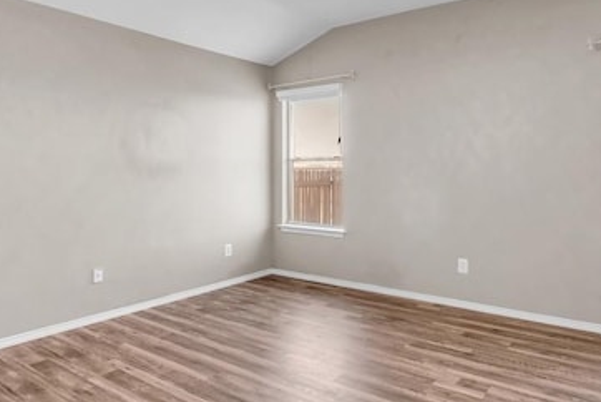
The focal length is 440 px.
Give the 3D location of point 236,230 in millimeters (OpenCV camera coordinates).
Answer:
(-667, 314, 5037)

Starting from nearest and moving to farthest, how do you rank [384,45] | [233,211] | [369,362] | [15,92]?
1. [369,362]
2. [15,92]
3. [384,45]
4. [233,211]

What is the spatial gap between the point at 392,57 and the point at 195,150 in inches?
86.7

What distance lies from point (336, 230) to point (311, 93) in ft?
5.08

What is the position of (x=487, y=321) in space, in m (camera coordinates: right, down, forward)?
(1.56, 0.99, 3.46)

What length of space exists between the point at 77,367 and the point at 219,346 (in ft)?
2.85

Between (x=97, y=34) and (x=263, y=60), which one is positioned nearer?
(x=97, y=34)

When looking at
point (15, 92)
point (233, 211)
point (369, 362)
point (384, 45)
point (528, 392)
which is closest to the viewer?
point (528, 392)

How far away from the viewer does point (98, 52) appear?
3.90m

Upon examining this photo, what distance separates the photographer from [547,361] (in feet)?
8.79

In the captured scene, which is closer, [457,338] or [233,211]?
[457,338]

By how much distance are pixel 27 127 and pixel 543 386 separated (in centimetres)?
393

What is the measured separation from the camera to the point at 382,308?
12.9ft

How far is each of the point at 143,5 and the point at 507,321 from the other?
3.99 metres

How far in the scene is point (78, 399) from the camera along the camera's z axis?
2.63 m

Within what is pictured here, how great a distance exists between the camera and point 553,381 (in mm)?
2424

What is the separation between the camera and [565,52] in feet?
10.3

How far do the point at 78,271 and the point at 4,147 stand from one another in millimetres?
1095

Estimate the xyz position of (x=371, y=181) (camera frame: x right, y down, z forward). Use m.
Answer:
(0.75, -0.20, 4.43)

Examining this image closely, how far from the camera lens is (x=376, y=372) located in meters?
2.70

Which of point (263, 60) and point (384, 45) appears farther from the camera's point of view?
point (263, 60)

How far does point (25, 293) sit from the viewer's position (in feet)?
11.8

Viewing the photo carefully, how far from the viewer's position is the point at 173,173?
447 cm
